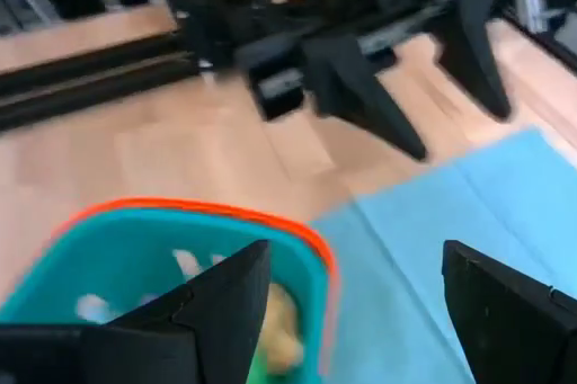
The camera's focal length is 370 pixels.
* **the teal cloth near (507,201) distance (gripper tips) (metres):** 0.277
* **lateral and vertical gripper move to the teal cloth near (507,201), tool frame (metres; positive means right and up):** (0.158, -0.066)
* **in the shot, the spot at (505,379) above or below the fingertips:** below
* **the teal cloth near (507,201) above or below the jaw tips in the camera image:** above
